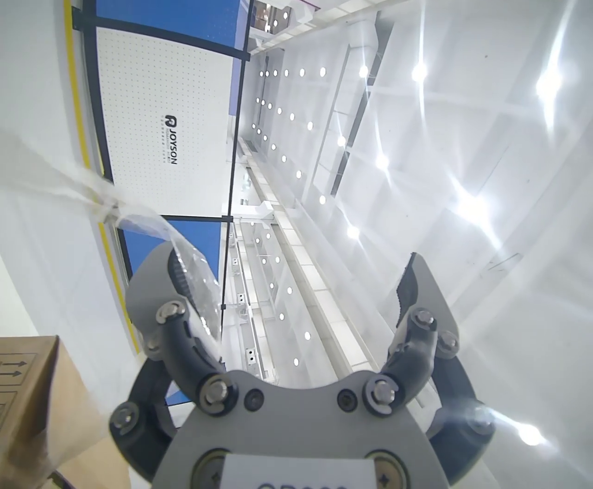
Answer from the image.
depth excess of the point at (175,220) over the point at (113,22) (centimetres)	96
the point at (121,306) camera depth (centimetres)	238
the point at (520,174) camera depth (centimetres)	502
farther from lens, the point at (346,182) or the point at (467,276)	point at (346,182)
